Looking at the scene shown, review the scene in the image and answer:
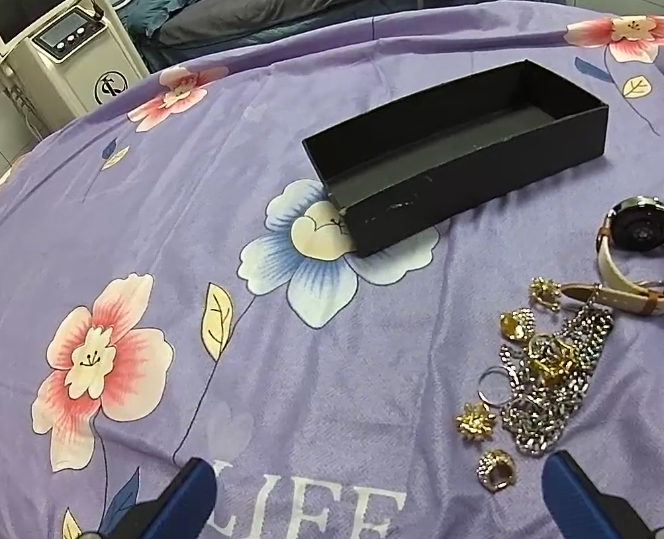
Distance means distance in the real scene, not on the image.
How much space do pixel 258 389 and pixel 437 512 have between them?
0.374 ft

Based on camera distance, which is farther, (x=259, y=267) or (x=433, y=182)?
(x=259, y=267)

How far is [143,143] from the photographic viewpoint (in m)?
0.489

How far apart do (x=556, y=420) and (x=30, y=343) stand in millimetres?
428

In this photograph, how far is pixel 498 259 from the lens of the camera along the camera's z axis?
213 millimetres

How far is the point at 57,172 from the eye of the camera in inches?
22.07

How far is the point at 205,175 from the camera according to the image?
378mm

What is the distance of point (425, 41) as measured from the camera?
1.326ft

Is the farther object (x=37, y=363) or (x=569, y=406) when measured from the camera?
(x=37, y=363)

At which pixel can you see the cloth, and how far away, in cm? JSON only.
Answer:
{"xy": [181, 291], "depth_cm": 28.4}

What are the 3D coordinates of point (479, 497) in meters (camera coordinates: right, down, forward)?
(0.061, 0.094, 0.141)

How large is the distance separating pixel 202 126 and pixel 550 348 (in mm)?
440

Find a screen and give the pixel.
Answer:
(49, 40)

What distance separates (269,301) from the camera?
0.824 ft

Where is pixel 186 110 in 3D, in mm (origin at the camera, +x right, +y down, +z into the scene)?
(-203, -225, 508)

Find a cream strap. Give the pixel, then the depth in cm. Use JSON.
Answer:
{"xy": [608, 268], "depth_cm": 16.8}

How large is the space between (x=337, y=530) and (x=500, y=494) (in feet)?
0.241

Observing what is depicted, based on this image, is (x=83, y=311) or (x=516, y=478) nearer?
(x=516, y=478)

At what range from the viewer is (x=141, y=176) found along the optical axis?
42.8cm

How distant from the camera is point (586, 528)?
0.065m

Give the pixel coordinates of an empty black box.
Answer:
(466, 146)
